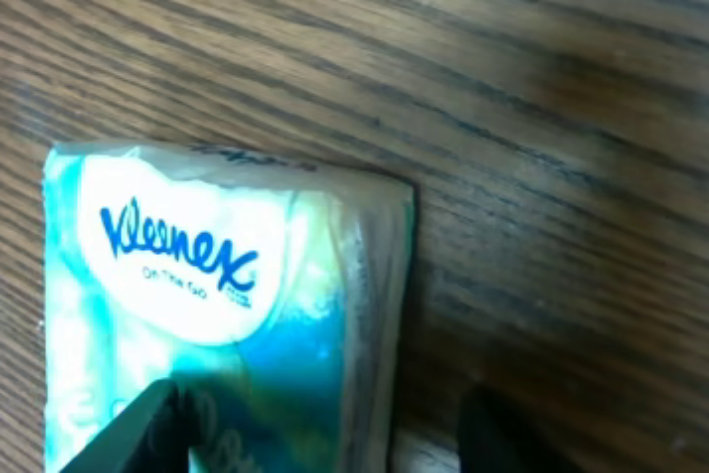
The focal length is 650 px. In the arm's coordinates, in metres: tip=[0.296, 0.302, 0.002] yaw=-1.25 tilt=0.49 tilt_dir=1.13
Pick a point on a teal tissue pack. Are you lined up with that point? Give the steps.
Teal tissue pack: at (231, 320)
Going straight down, the gripper lands at: (340, 416)
Gap right in the image ≈ -0.011 m
Gap up in the image ≈ 0.016 m
Image right, in the arm's axes = (cos(yaw), sin(yaw)) = (cos(-1.25), sin(-1.25)) = (0.315, -0.949)
Image up, in the arm's axes = (-sin(yaw), cos(yaw)) = (0.949, 0.315)
Move = gap right × image right + gap up × image up = -0.011 × (0.315, -0.949) + 0.016 × (0.949, 0.315) = (0.012, 0.015) m
New position = tip + move = (0.296, 0.302) + (0.012, 0.015) = (0.308, 0.317) m
Distance to move = √(0.012² + 0.015²) = 0.019 m
Lined up (within 0.02 m)? 0.019 < 0.02, so yes
